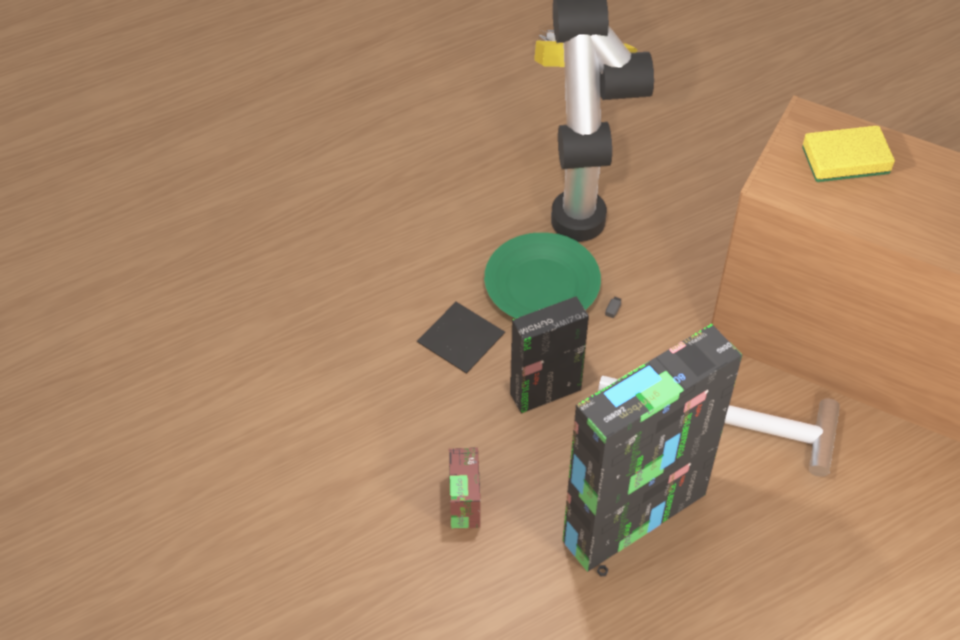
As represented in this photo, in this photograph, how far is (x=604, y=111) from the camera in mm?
2247

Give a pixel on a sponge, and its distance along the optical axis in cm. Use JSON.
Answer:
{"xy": [848, 154], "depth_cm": 172.6}

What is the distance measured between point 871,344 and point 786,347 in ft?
0.42

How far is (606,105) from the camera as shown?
2256 millimetres

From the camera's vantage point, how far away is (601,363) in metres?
1.95

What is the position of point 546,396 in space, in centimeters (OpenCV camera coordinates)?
(9.1, 10.5, 189.1)

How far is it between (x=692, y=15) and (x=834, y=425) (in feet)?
2.82

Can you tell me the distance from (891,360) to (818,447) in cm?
15.0

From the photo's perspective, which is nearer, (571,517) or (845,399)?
(571,517)

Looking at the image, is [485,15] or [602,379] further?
[485,15]

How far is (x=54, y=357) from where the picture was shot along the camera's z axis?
1.96m

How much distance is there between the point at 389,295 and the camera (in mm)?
2022

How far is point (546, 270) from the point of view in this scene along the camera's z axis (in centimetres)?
204.4

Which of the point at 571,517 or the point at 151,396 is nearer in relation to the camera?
the point at 571,517

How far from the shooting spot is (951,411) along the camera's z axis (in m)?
1.83

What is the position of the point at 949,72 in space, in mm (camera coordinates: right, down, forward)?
(785, -414, 2301)

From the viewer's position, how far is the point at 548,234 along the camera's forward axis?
6.768ft

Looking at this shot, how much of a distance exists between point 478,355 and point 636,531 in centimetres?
35.6
